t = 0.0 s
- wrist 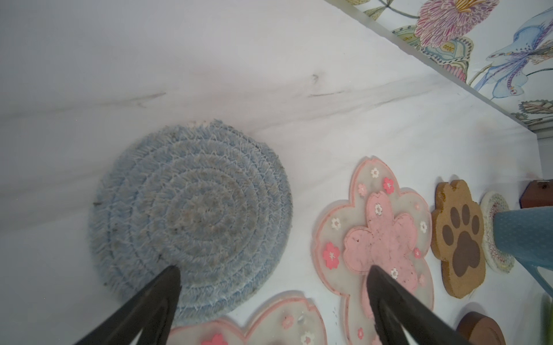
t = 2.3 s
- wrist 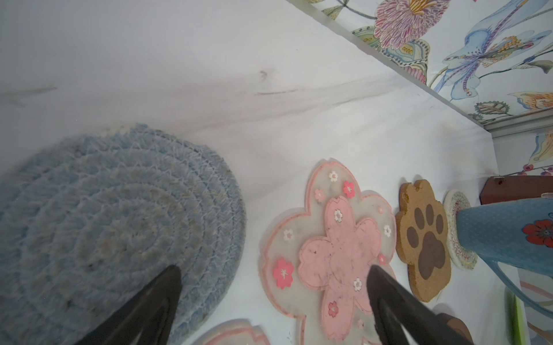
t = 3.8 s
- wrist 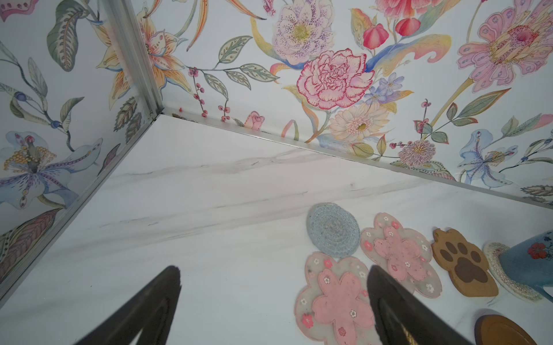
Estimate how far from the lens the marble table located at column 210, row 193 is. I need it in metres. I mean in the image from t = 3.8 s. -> The camera is 0.395 m from the marble table located at column 210, row 193.
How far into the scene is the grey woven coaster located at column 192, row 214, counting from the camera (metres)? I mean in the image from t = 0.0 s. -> Depth: 0.111 m.
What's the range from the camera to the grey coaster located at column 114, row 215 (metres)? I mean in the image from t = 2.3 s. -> Approximately 0.092 m.
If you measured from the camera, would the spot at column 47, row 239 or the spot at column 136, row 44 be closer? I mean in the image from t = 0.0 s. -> The spot at column 47, row 239, I think.
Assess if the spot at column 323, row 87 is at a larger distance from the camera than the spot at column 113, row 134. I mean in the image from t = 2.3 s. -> Yep
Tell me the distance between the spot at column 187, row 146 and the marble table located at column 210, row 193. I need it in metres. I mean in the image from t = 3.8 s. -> Best guess: 0.135 m.
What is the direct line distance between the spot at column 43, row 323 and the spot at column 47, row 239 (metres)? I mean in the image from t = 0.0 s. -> About 0.033 m, straight-line.
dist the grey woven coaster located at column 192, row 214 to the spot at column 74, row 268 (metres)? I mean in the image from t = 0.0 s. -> 0.054 m or so.
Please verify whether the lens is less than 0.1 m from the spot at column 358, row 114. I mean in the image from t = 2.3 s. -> Nope
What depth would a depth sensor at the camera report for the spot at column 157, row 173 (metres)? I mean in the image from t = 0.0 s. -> Somewhere near 0.108 m.
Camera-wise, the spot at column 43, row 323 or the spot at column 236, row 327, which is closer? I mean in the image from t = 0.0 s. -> the spot at column 43, row 323
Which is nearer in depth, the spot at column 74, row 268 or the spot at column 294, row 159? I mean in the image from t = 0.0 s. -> I'd say the spot at column 74, row 268.
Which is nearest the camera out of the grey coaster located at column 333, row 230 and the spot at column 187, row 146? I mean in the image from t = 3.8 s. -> I'd say the grey coaster located at column 333, row 230.
